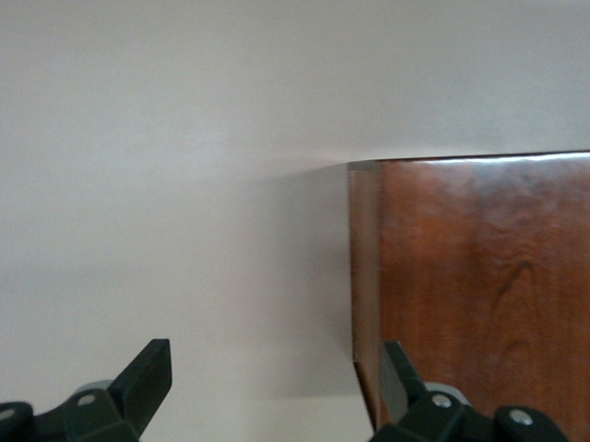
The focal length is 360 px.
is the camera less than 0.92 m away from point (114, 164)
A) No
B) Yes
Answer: B
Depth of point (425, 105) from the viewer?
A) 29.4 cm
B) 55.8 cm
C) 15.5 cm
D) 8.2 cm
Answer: B
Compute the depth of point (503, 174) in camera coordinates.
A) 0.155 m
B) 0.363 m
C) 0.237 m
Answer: B
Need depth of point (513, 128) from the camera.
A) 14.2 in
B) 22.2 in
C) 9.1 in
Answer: B
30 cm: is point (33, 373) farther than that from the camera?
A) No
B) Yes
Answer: B
